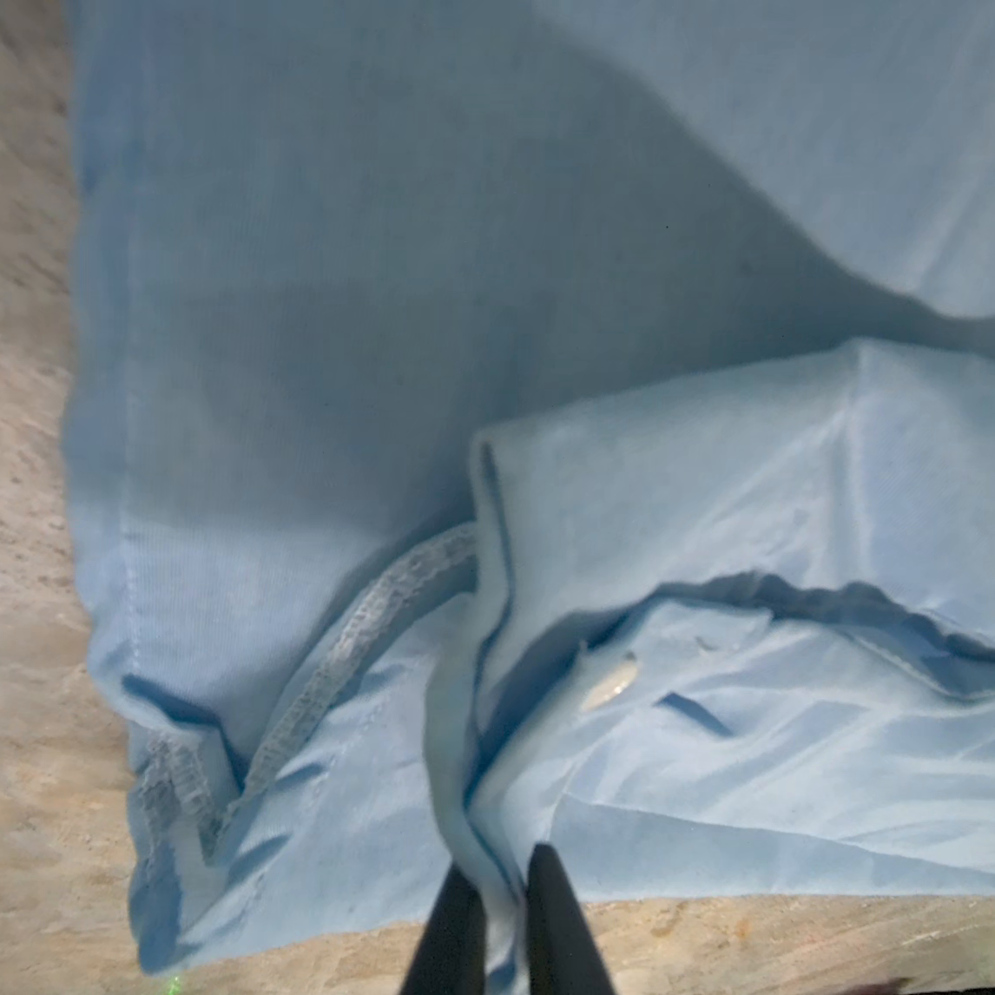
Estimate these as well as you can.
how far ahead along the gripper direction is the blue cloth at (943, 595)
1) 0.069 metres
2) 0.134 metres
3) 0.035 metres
3
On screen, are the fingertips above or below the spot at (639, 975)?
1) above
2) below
1
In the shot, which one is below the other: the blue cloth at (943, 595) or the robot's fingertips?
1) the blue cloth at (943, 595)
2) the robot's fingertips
2
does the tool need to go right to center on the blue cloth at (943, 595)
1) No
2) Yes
2
